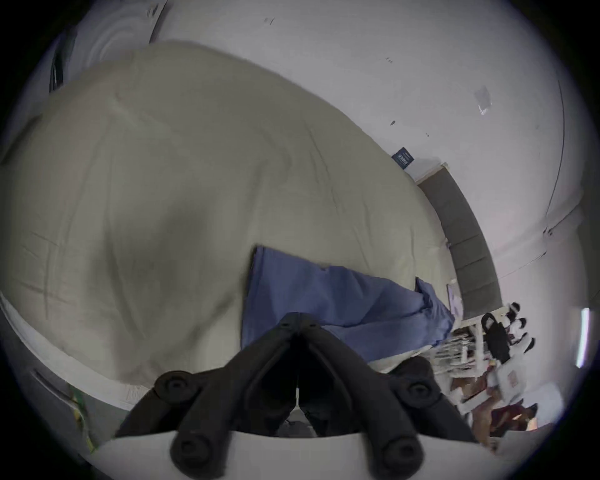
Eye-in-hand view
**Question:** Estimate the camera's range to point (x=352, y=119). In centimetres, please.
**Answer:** 92.6

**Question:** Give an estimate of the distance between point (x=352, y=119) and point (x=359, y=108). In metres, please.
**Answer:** 0.089

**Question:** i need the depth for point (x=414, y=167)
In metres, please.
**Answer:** 1.209

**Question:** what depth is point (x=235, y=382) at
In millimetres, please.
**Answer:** 47

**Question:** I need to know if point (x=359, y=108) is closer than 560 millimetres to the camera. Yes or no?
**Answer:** No

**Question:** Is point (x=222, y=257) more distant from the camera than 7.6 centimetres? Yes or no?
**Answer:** Yes

